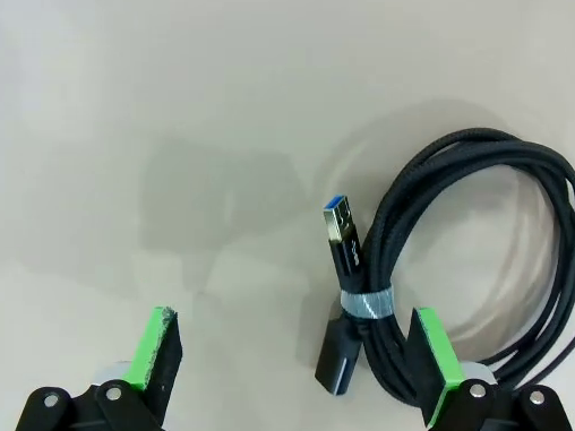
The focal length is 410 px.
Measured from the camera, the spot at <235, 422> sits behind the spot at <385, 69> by 2.4 cm.
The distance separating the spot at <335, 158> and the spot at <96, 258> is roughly 10.7 cm.
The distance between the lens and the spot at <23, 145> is 14.4 cm.
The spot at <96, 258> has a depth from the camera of 15.7 cm.
